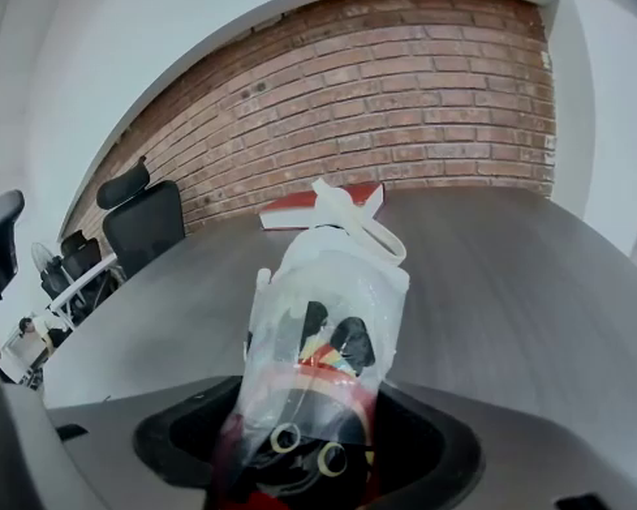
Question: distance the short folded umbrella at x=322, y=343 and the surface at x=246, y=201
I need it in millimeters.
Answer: Approximately 938 millimeters.

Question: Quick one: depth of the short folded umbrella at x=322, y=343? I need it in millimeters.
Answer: I'd say 71 millimeters.

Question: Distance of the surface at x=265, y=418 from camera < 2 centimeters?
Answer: No.

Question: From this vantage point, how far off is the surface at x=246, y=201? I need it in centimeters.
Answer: Depth: 89.6 centimeters.

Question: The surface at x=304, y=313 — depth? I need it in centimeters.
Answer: I'd say 7.7 centimeters.

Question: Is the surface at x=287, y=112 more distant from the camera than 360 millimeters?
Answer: Yes.

